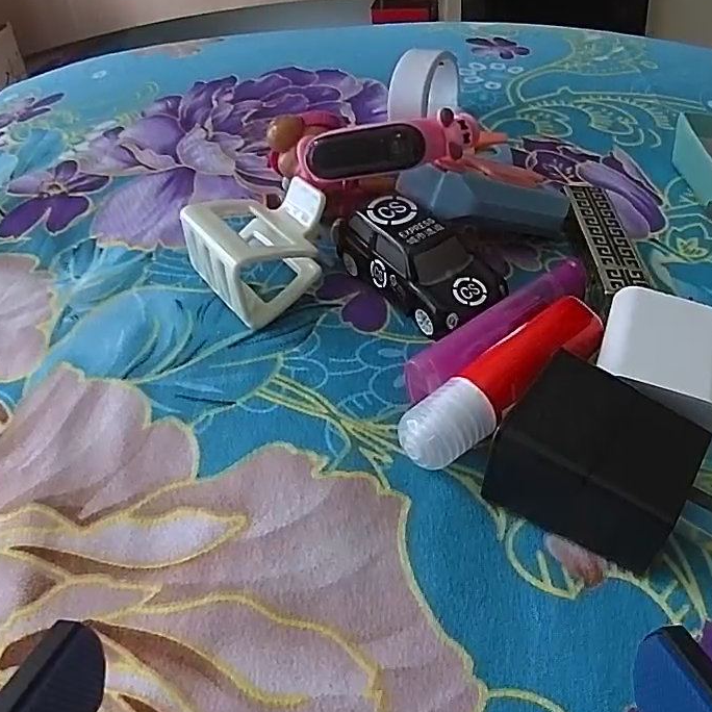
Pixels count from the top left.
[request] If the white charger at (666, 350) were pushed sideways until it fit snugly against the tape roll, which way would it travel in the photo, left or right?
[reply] Left
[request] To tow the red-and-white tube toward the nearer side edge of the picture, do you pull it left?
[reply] No
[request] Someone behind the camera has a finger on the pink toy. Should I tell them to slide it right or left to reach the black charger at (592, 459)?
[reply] Right
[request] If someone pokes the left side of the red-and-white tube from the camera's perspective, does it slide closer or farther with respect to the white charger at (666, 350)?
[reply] Closer
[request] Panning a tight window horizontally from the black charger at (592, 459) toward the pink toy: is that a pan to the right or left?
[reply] Left
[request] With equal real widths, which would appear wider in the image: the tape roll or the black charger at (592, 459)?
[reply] The black charger
